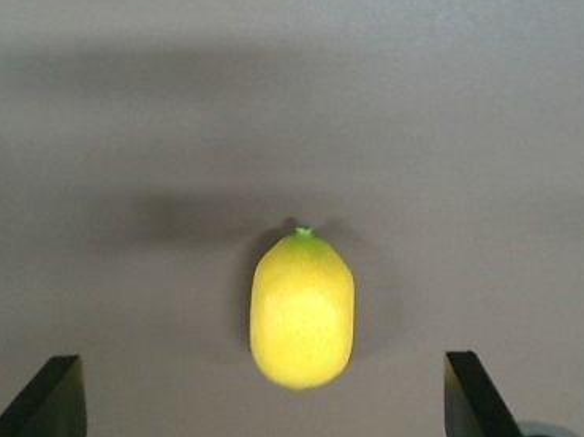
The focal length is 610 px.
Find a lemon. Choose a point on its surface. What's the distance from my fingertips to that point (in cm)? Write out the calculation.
Where the fingertips would meet: pixel (265, 361), depth: about 16.4 cm
Lemon: pixel (304, 287), depth: about 31.1 cm
Forward = object depth - fingertip depth = 31.1 - 16.4 = 14.7 cm
Right of the fingertips: about 1.0 cm
Down from the fingertips: about 1.6 cm
Total distance = sqrt(forward^2 + right^2 + down^2) = sqrt(14.7^2 + 1.0^2 + 1.6^2) = 14.8 cm
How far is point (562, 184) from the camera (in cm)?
36.0
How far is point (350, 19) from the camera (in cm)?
34.3
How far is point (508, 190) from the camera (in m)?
0.361
